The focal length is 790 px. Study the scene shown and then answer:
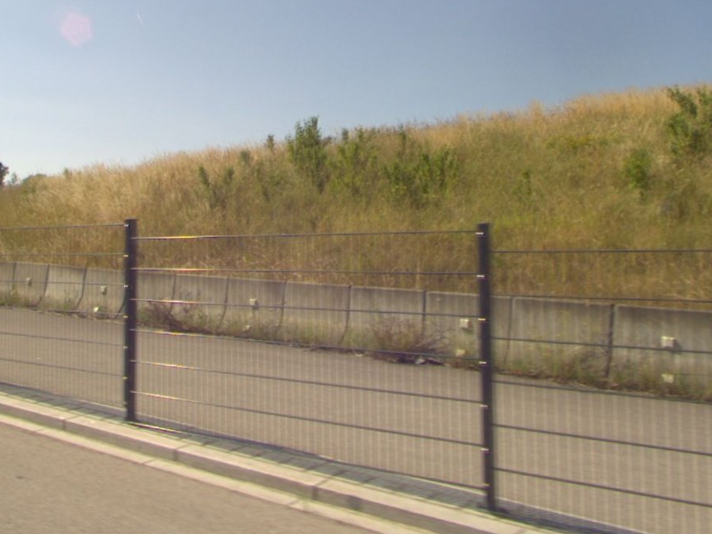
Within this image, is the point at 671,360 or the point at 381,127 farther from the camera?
the point at 381,127

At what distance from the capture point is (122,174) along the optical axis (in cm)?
2499

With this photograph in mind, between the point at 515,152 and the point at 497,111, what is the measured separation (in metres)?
8.05

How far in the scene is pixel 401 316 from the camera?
9.57 metres

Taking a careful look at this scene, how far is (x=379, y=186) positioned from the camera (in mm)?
17701

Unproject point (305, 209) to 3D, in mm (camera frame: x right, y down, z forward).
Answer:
(-1183, -1255, 18078)

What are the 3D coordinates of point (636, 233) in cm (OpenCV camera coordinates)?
(438, -55, 1352)

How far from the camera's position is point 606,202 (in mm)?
14553

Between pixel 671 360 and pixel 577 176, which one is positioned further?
pixel 577 176

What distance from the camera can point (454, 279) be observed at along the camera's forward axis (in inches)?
529

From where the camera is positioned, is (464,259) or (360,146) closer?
(464,259)

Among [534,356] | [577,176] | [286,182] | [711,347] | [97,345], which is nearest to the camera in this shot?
[711,347]

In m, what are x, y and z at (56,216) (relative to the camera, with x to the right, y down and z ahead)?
(-7.95, -1.26, 20.09)

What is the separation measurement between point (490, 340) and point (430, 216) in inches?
298

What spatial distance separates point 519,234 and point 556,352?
5.78m

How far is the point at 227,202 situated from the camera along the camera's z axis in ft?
62.6

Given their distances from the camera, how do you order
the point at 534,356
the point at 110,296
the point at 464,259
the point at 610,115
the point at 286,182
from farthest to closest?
the point at 610,115 > the point at 286,182 > the point at 464,259 > the point at 110,296 > the point at 534,356

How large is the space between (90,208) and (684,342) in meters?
15.5

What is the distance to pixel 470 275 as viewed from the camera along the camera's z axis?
13.4 meters

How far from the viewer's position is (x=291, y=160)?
20.8 meters

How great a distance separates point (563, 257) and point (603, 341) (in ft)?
15.8

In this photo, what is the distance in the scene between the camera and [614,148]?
1767cm

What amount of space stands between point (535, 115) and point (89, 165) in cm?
1644
